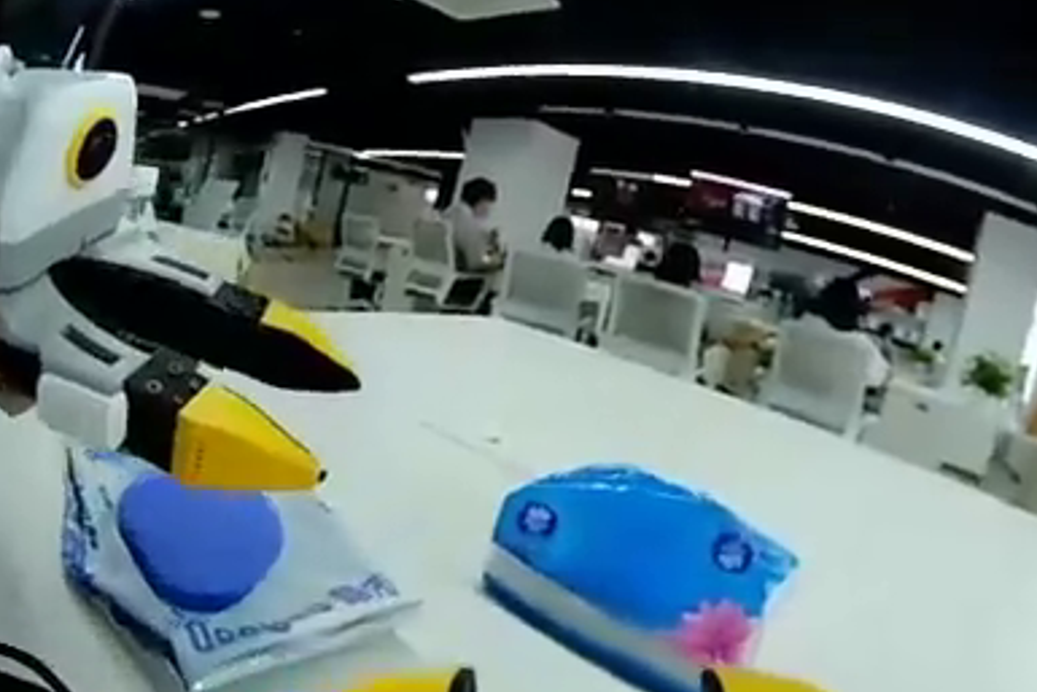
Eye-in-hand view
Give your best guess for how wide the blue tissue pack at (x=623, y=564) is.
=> 8.7 centimetres.
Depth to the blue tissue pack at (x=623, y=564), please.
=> 24.4 centimetres.
